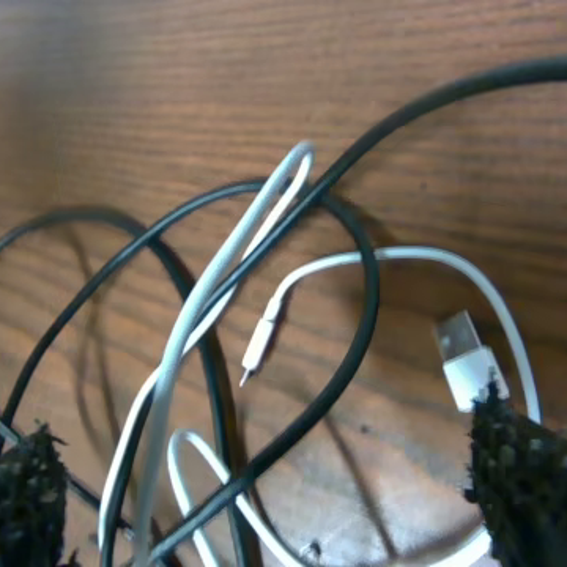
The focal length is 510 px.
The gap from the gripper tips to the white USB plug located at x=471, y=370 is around 8 cm.
